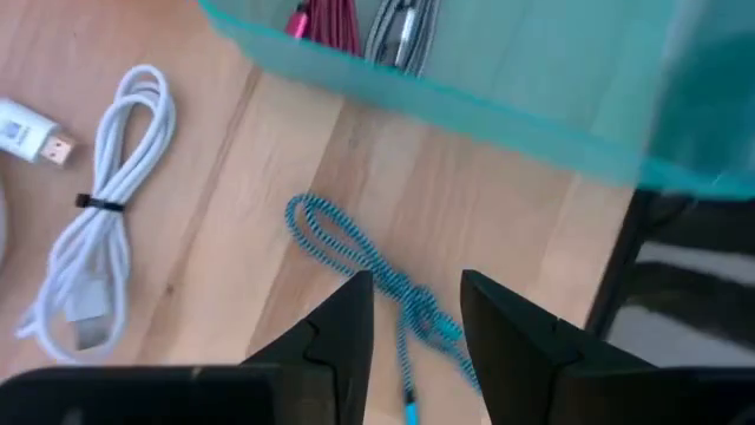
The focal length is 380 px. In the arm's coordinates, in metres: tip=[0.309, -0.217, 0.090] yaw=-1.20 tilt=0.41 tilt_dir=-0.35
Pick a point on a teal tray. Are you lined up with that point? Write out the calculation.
Teal tray: pixel (546, 82)
Spot straight below the gripper: (353, 246)
Offset right in the picture ≈ 0.110 m
Offset up in the picture ≈ 0.090 m
Picture right, in the arm's axes = (cos(yaw), sin(yaw)) = (cos(-1.20), sin(-1.20)) = (0.362, -0.932)
Picture up, in the arm's axes = (-sin(yaw), cos(yaw)) = (0.932, 0.362)
Move = offset right · picture right + offset up · picture up = 0.110 · (0.362, -0.932) + 0.090 · (0.932, 0.362) = (0.124, -0.070) m
Target = tip + move = (0.309, -0.217) + (0.124, -0.070) = (0.433, -0.287) m
Distance to move = √(0.124² + (-0.070)²) = 0.142 m
Lined up (within 0.02 m)? 0.142 ≥ 0.02, so no
